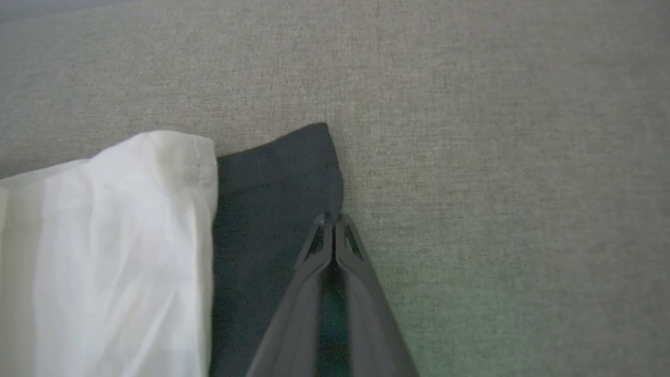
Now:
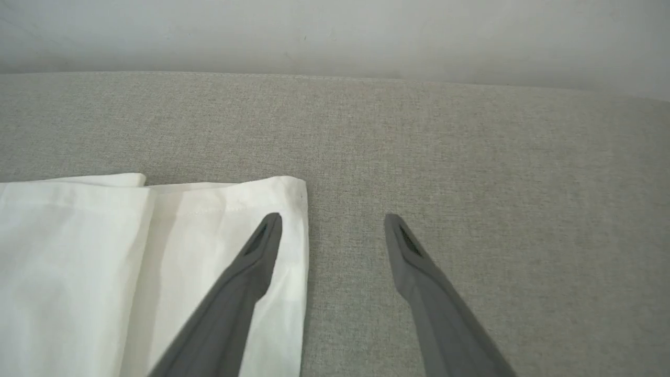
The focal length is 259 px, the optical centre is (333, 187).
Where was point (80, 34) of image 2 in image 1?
out of view
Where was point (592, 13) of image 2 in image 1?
out of view
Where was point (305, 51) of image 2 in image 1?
out of view
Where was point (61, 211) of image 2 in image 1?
out of view
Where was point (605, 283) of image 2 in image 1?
out of view
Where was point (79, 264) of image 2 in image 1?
out of view
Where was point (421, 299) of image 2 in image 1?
on the gripper
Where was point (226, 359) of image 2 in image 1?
on the gripper
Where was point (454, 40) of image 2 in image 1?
out of view
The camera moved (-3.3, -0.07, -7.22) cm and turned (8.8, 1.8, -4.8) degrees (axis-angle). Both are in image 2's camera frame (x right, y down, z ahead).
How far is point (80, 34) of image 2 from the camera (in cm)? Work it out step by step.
Match in image 1: out of view, so can't triangulate
Depth by eye ≈ 30.8 cm
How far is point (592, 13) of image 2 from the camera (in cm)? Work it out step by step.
Match in image 1: out of view, so can't triangulate
Depth by eye ≈ 23.2 cm
